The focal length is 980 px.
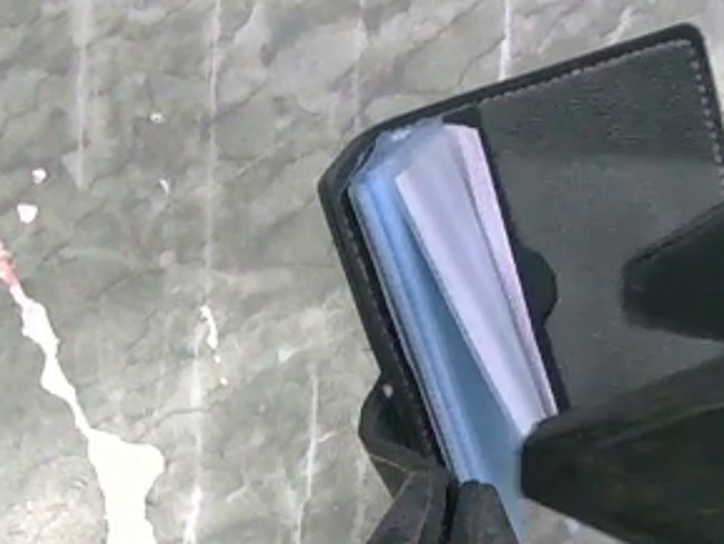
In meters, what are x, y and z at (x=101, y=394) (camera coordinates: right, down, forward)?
(-0.061, 0.030, 0.241)

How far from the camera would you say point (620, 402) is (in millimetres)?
140

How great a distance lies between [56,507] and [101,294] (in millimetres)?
52

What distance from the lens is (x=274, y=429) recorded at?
0.256 meters

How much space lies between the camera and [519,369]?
0.679ft

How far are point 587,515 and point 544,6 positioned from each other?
0.546 ft

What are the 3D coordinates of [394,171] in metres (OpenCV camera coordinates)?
(0.007, -0.020, 0.202)

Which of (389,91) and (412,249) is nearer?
(412,249)

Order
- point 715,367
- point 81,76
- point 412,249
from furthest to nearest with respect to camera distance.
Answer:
point 81,76
point 412,249
point 715,367

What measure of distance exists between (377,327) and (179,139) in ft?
0.253

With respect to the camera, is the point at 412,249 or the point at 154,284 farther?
the point at 154,284

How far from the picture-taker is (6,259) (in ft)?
0.760

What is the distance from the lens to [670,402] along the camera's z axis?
0.426 ft

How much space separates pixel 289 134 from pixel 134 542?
108 mm

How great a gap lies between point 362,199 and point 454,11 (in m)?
0.090

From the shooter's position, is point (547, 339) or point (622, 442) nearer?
point (622, 442)

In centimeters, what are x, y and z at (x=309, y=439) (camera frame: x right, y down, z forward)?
(-1.3, 4.4, 25.9)

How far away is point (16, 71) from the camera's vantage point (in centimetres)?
22.9

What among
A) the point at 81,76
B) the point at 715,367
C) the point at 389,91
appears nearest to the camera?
the point at 715,367

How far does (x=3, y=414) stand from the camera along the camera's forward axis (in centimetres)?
23.4

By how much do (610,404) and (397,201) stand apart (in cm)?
7.2

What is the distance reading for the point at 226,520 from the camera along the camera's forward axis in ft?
0.834

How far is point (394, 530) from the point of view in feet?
0.382
